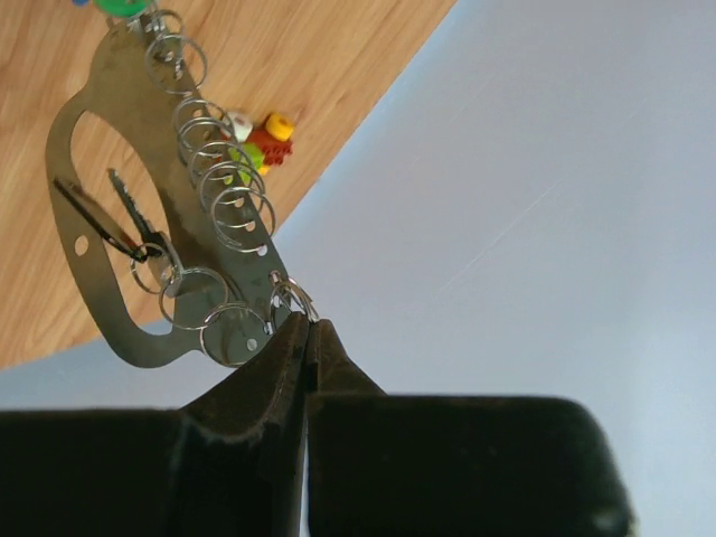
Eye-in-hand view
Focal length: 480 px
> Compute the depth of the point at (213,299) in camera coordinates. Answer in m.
About 0.168 m.
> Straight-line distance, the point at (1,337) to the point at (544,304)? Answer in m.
The distance is about 0.606 m.
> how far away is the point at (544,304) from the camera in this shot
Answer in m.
About 0.618 m from the camera.
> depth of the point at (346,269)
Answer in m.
It's about 0.730 m away.
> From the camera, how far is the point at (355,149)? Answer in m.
About 0.687 m.
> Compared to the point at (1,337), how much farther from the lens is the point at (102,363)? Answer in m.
Estimated 0.206 m.
